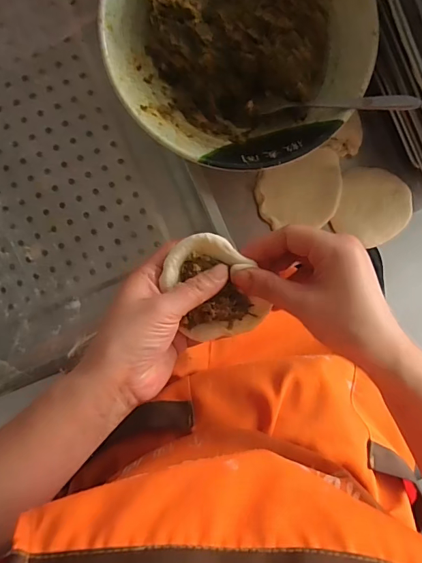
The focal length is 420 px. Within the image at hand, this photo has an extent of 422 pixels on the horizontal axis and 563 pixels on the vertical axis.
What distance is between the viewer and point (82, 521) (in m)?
0.212

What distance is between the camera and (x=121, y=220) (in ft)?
1.358

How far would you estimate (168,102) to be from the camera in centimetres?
37.7

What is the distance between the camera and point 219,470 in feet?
0.787

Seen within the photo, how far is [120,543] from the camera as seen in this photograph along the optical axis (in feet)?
0.647

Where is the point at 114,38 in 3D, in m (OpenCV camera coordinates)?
(-0.077, -0.196, 0.348)

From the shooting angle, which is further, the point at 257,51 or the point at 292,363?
the point at 292,363

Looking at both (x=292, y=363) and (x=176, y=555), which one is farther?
(x=292, y=363)

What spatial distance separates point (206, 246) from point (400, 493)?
0.297 metres

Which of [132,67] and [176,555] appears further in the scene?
[132,67]

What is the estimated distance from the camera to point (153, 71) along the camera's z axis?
378 millimetres

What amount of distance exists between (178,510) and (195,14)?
0.345 metres

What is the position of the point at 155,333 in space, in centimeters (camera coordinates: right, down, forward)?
(-3.6, 3.4, 27.8)

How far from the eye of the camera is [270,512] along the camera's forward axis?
21.6 centimetres

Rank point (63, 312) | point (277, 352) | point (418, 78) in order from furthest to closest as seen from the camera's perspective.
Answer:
point (277, 352) → point (63, 312) → point (418, 78)

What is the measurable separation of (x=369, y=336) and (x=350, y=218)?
18.8 cm

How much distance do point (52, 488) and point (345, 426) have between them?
9.83 inches

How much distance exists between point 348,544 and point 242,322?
158 millimetres

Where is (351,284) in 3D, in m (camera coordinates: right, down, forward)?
(0.090, 0.002, 0.263)

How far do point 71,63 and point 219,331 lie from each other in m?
0.291

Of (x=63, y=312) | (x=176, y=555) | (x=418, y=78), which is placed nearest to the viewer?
(x=176, y=555)

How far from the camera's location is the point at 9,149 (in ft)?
1.352

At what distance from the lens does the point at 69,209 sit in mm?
413
